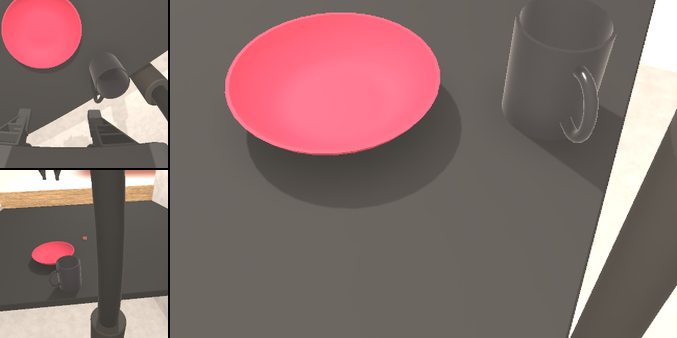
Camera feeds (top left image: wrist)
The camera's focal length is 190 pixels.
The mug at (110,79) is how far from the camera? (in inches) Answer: 18.9 inches.
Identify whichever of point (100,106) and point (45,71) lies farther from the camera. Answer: Point (100,106).
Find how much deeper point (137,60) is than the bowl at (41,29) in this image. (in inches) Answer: 2.8 inches.
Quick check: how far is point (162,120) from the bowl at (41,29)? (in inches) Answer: 68.6 inches.
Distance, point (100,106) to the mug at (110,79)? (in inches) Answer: 45.1 inches.
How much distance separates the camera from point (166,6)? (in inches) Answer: 16.2 inches.
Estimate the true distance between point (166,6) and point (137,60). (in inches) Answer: 6.4 inches.
